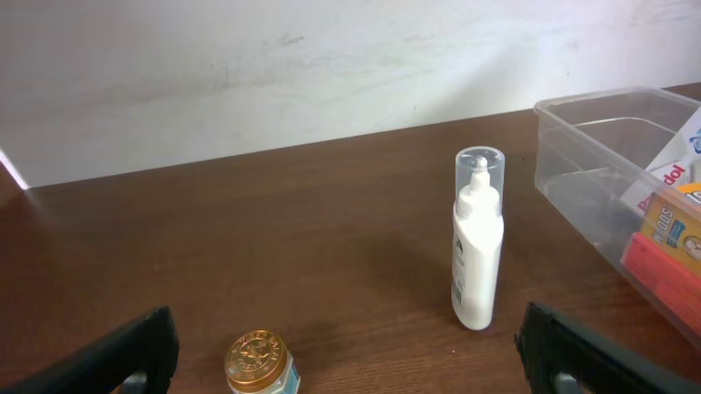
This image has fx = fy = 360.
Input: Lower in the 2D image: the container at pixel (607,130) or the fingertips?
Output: The fingertips.
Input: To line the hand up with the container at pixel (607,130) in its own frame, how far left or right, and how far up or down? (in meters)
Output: 0.291 m to the right and 0.035 m down.
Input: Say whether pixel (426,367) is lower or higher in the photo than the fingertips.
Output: Lower.
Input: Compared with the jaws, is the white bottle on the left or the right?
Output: Right.
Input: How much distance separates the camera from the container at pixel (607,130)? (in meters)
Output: 0.400 m.
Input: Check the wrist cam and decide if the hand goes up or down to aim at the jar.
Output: Down.
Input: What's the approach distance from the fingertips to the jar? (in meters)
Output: 0.079 m.
